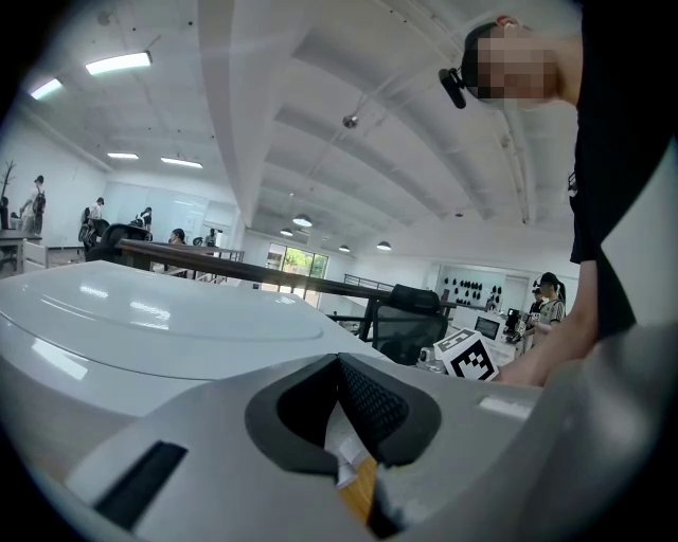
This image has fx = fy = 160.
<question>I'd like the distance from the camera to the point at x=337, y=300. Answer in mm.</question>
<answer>6057</answer>
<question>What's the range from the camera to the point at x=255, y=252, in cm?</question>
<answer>560.1</answer>
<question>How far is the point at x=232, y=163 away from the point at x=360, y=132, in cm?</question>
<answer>237.7</answer>
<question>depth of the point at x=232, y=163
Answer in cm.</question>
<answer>166.2</answer>
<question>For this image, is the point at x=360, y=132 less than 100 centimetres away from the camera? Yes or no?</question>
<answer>No.</answer>
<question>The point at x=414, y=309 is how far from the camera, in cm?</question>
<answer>108.6</answer>
